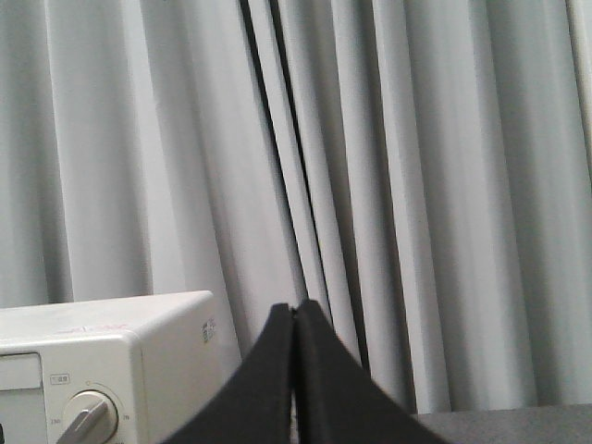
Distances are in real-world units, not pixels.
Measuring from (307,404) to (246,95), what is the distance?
1.976 feet

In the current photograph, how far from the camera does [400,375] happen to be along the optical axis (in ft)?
2.03

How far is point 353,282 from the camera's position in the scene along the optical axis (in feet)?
2.10

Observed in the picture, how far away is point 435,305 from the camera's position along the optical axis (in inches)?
24.39

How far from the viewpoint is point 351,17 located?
2.042 ft

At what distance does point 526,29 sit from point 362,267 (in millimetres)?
393

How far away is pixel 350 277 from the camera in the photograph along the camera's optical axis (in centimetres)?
64.2

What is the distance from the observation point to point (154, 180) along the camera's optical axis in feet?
2.16

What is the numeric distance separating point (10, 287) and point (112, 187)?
22.2cm

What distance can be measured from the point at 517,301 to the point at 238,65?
1.631 ft

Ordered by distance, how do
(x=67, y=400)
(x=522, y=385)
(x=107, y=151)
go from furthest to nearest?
(x=107, y=151)
(x=522, y=385)
(x=67, y=400)

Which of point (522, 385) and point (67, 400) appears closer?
point (67, 400)

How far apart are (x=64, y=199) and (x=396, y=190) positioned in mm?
487

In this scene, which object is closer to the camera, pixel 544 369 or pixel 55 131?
pixel 544 369

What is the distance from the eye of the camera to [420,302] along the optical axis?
613 mm

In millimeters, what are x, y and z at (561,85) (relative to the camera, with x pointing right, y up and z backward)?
(347, 168, -604)

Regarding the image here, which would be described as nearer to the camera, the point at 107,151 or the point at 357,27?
the point at 357,27

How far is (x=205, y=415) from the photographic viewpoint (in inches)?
2.68

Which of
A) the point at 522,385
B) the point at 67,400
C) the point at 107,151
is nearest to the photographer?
the point at 67,400

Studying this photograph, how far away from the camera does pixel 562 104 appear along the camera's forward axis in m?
0.60

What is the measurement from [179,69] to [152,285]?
327 millimetres

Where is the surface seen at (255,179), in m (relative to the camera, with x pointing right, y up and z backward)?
(-0.062, 0.046, -0.641)

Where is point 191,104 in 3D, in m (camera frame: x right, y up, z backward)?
(-0.163, 0.162, -0.680)
